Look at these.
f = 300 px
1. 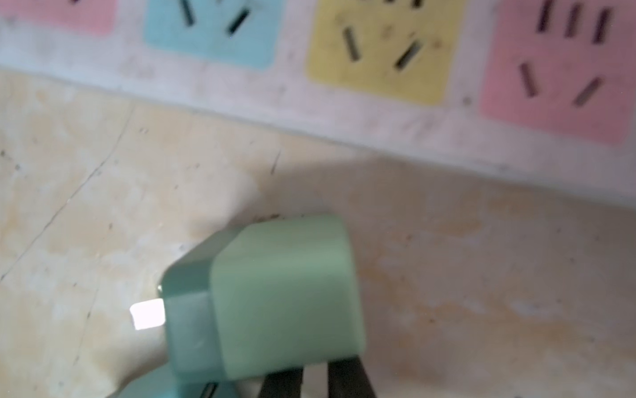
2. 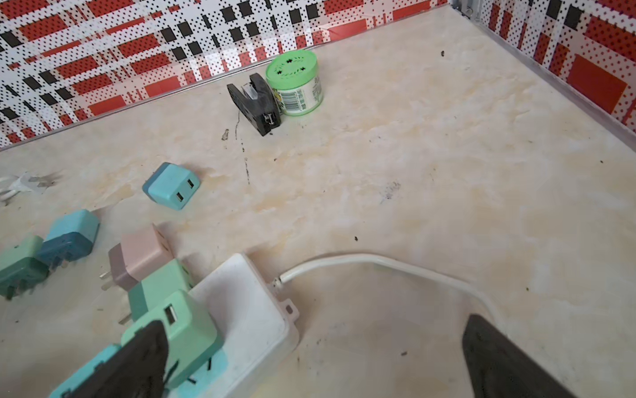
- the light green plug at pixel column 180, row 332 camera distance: 17.4 cm.
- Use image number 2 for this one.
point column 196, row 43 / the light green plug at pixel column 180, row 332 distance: 49.0 cm.
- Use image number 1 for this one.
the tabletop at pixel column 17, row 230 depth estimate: 11.2 cm.
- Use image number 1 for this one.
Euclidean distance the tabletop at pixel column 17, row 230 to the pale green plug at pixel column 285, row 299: 11.5 cm.
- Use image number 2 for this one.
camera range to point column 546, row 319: 20.4 cm.
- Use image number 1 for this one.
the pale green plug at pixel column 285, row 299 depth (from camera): 7.0 cm.
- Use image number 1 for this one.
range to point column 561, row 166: 7.1 cm.
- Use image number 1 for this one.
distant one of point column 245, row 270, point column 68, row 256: Point column 68, row 256.
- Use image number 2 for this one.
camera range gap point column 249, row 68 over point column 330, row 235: 26.3 cm.
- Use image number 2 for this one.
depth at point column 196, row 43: 50.8 cm.
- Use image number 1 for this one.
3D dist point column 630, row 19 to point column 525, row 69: 2.5 cm.
